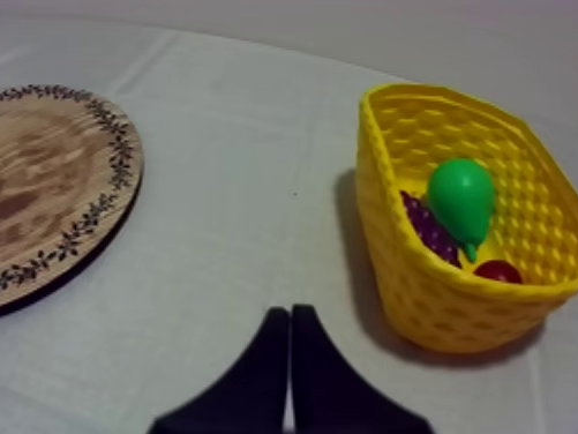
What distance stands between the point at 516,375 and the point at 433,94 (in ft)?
0.822

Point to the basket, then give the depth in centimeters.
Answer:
[417,289], 25.1 centimeters

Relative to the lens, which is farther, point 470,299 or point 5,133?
point 5,133

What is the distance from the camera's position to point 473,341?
0.274 m

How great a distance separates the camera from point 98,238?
0.311 meters

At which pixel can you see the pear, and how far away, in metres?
(458, 199), 0.363 metres

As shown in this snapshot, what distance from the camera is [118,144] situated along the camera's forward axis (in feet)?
1.278

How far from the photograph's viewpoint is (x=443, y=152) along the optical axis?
41.6 cm

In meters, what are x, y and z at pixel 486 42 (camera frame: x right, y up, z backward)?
(0.277, 0.249, -0.556)

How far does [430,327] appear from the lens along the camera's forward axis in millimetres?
270

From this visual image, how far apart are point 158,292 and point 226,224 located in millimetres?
83

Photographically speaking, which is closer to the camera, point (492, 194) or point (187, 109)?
point (492, 194)

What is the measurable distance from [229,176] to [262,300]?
132 millimetres

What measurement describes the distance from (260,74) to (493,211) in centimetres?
32.1

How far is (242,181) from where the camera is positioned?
39.6 centimetres

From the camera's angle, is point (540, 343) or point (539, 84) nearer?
point (540, 343)

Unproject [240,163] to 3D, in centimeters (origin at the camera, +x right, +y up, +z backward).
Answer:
(-4.5, 5.0, -41.4)

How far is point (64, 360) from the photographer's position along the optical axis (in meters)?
0.251

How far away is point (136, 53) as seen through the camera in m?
0.535
